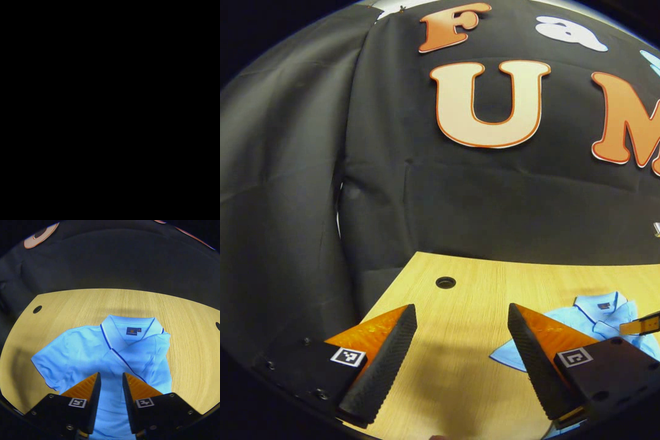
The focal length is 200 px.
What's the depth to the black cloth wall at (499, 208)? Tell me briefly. It's 49.9 centimeters away.
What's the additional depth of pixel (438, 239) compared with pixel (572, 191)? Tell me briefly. Looks like 18.7 centimeters.
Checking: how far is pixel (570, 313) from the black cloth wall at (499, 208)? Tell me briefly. Approximately 36.0 centimeters.
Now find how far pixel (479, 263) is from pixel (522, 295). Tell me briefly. It's about 18.4 centimeters.
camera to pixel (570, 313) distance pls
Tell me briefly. 33.0 centimeters or so.
